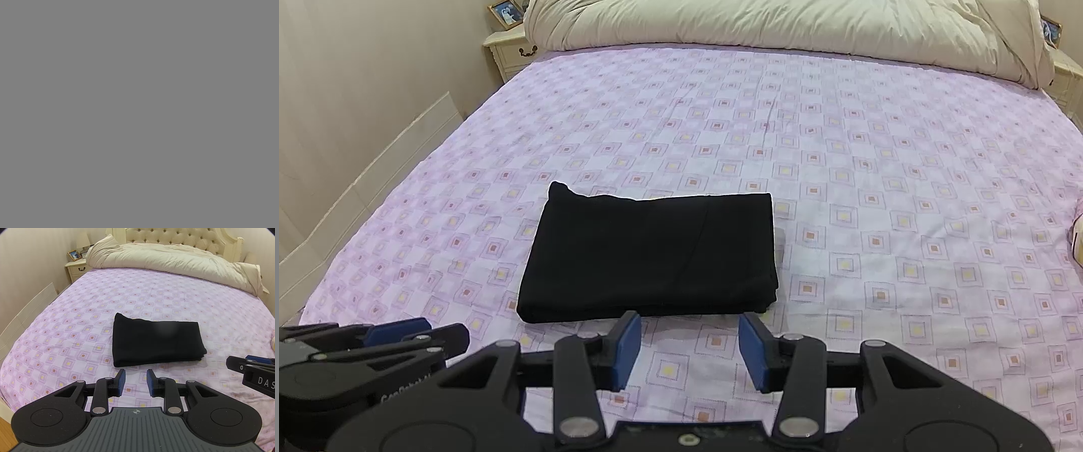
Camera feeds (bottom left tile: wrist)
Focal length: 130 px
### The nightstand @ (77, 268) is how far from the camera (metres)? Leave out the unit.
1.438

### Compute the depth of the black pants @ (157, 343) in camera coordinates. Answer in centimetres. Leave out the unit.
42.4

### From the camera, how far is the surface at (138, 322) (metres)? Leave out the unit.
0.472

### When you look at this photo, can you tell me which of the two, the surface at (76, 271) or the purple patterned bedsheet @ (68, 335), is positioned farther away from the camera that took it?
surface at (76, 271)

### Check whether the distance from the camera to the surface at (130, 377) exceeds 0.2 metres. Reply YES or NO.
YES.

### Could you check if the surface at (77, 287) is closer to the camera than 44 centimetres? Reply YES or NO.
NO.

